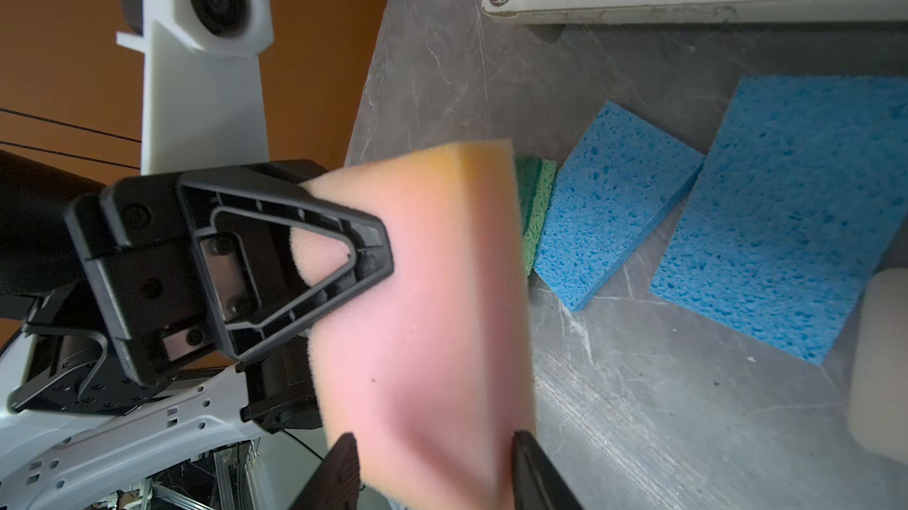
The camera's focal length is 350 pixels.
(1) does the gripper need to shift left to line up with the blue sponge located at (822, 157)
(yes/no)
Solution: no
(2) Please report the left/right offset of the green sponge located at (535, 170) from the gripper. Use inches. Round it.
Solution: right by 3 inches
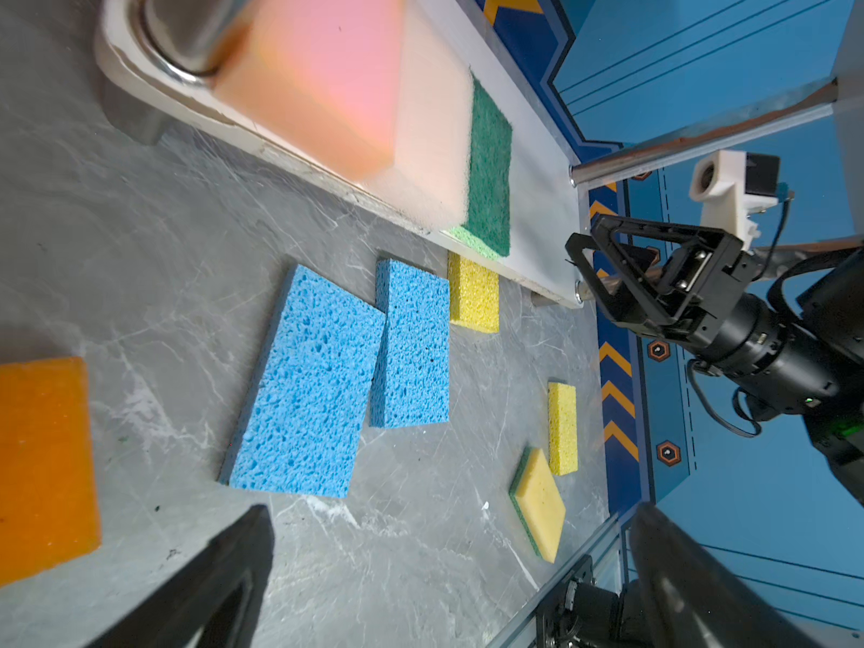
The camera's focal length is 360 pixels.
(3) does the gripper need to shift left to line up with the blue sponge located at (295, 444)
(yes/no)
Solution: yes
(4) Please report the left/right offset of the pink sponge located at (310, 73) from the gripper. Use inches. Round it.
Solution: left by 2 inches
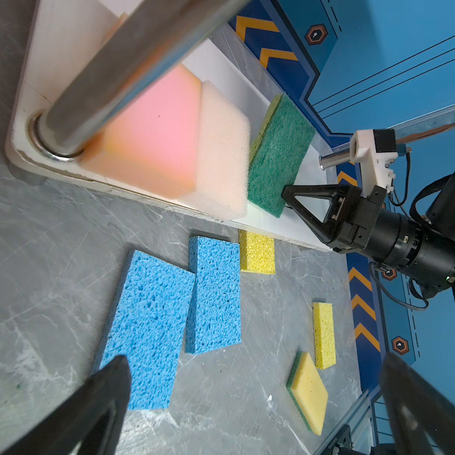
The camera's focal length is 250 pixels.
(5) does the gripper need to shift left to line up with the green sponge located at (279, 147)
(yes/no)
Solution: no
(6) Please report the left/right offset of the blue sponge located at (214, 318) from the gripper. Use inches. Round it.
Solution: left by 2 inches
